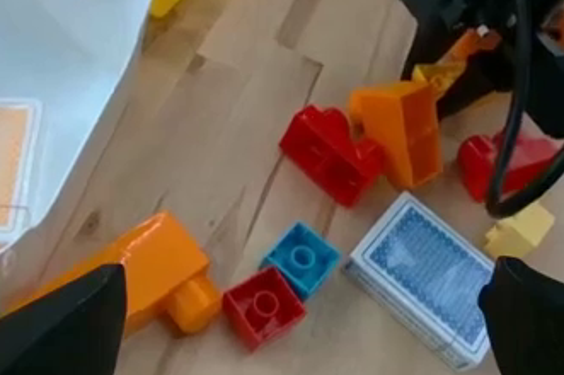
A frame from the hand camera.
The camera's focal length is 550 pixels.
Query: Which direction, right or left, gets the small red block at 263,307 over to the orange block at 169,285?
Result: left
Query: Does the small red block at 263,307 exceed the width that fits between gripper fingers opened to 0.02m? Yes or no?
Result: yes
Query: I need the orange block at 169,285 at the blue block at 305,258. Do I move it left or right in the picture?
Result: right
